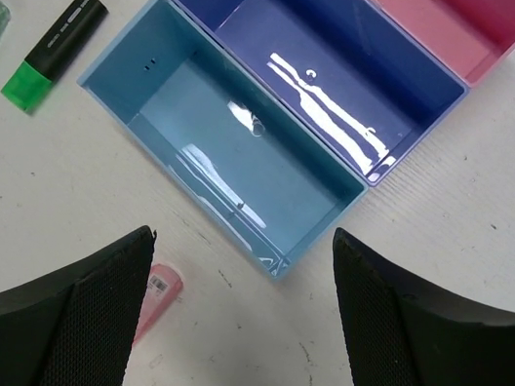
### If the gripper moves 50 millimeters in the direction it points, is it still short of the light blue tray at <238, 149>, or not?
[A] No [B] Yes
[B] Yes

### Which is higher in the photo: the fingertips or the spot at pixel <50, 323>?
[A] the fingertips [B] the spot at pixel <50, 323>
[A] the fingertips

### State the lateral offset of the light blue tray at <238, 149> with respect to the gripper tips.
left: 9 millimeters

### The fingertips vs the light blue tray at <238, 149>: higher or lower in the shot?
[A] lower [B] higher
[A] lower

